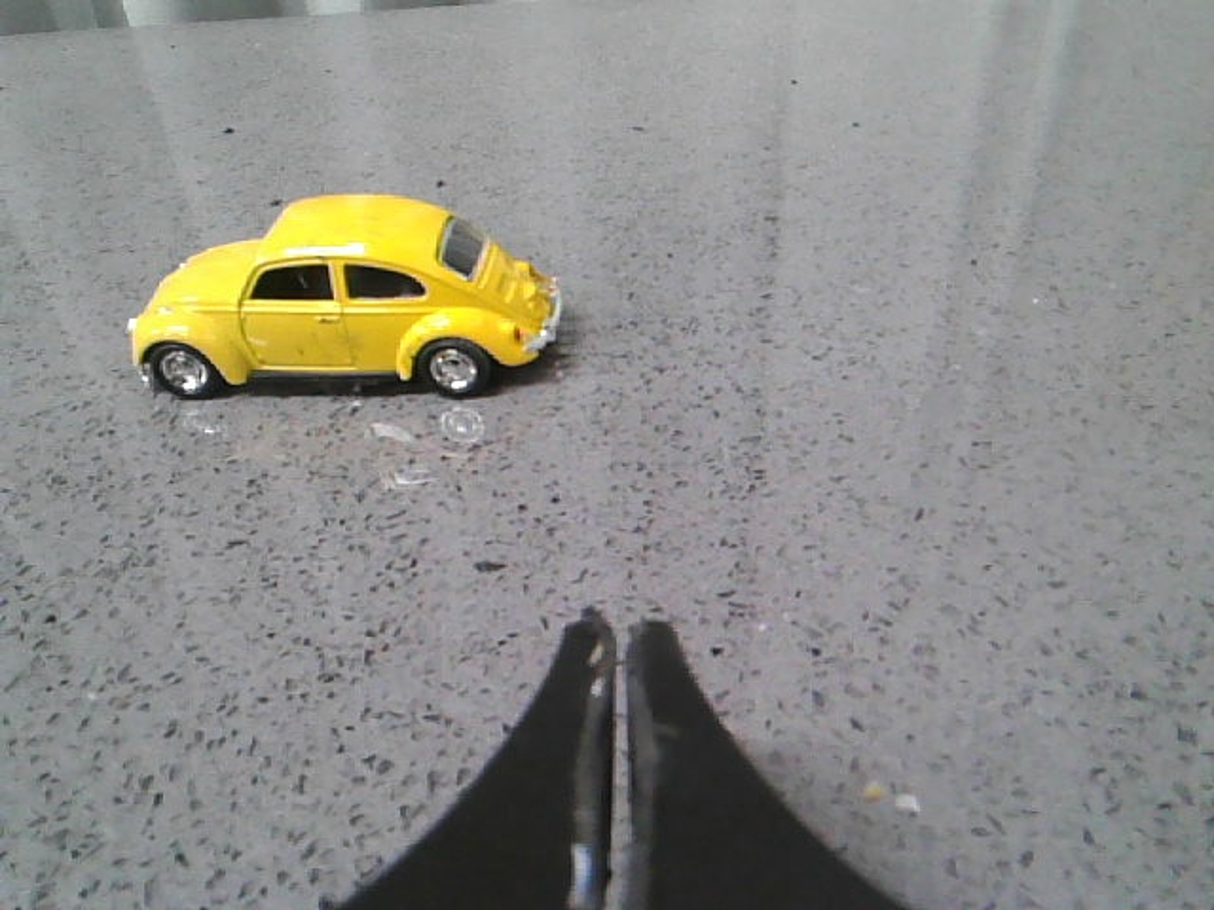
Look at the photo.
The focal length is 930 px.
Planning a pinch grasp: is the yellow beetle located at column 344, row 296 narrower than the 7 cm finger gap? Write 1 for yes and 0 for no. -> 1
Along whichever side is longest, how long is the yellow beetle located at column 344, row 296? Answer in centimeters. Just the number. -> 10.5
